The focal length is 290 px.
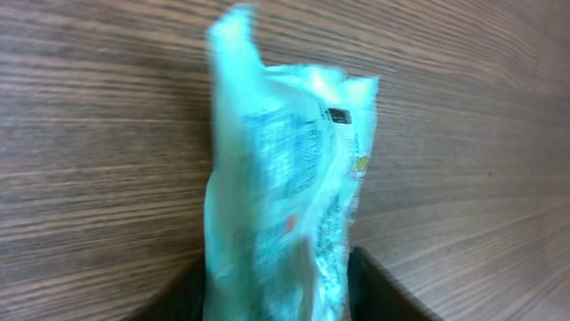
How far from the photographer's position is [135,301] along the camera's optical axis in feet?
0.331

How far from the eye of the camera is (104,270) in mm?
94

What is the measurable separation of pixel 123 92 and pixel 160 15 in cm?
2.7

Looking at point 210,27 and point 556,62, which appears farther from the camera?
point 556,62

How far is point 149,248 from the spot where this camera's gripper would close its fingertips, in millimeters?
47

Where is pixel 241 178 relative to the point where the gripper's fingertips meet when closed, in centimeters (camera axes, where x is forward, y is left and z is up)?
(0.0, 1.3, 2.8)

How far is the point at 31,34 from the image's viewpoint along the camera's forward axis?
75mm

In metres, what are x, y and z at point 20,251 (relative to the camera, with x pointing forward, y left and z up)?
(0.081, 0.075, -0.026)

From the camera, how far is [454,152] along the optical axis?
197mm

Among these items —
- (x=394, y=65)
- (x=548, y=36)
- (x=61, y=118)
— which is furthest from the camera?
(x=548, y=36)

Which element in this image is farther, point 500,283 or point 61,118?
point 500,283

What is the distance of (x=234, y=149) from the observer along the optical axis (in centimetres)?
9.6

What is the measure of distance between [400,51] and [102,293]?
168mm

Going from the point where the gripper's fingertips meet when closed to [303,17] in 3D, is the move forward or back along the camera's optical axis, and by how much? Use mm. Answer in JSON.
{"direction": "forward", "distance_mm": 22}

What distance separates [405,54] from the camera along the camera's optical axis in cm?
15.4

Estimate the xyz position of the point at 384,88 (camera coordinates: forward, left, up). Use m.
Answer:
(0.149, -0.051, 0.038)

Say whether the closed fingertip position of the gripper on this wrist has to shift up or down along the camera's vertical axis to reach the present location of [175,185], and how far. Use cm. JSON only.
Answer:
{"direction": "up", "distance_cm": 2.5}

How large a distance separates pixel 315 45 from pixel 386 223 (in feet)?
0.355

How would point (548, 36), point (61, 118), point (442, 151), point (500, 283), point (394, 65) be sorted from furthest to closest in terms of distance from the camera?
1. point (500, 283)
2. point (548, 36)
3. point (442, 151)
4. point (394, 65)
5. point (61, 118)

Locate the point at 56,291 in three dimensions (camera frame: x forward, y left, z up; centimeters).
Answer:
(8.8, 7.0, -4.0)

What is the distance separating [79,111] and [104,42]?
22mm

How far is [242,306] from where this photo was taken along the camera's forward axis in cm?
9.0

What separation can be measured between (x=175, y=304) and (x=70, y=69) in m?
0.070

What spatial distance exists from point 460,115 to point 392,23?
0.290 ft

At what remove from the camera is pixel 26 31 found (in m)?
0.074

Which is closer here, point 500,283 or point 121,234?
point 121,234

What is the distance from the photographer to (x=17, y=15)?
7.3 cm
